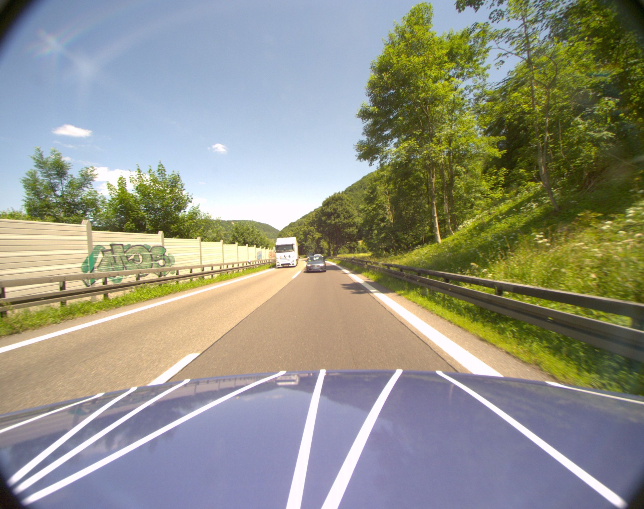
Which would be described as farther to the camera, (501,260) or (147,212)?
(147,212)

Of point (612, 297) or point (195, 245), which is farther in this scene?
point (195, 245)

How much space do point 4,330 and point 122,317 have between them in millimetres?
2084

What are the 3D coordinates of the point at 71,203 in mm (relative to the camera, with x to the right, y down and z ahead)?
(-12324, -2604, 11058)

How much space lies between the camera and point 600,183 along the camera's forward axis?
861 cm

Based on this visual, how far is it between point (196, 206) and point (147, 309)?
1162cm

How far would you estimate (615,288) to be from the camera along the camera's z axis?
11.7 ft

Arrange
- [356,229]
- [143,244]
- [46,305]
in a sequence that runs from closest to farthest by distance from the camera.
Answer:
1. [46,305]
2. [143,244]
3. [356,229]

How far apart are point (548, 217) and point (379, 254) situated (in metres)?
32.4

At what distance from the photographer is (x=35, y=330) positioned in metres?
5.39

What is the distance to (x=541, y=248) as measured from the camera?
6.21 meters

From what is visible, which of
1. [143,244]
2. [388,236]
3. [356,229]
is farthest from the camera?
[356,229]

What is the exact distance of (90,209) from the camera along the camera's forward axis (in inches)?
470

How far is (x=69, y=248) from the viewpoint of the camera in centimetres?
805

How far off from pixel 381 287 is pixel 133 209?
614 inches

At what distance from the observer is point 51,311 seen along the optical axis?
21.2 ft

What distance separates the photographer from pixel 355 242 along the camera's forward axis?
1982 inches

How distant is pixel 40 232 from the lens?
7212mm

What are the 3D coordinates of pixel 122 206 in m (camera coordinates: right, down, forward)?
(-13.32, -3.34, 14.98)

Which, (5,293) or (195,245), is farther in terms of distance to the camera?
(195,245)

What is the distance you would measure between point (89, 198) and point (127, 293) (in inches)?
305

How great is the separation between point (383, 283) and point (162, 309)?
8890 mm

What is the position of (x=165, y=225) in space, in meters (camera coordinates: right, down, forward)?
(-10.74, -2.16, 15.37)
